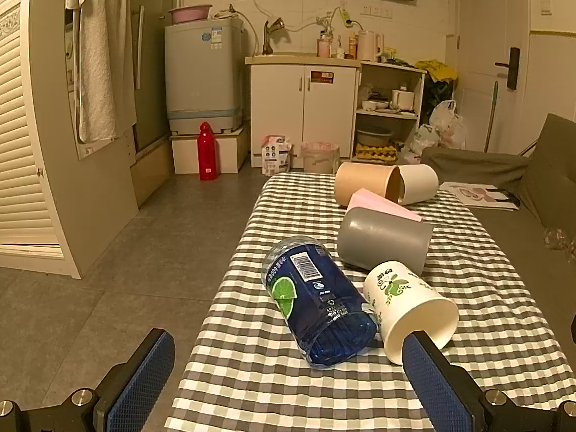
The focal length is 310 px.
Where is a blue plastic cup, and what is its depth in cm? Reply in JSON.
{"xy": [316, 301], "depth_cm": 23.0}
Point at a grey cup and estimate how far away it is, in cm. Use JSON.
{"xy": [382, 243], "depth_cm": 32.2}
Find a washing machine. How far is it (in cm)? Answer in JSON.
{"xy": [203, 75], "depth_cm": 171.2}
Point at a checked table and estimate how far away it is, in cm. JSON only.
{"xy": [349, 412], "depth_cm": 21.1}
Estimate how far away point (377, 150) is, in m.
2.10
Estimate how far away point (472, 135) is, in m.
1.73
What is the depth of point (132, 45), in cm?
127.4
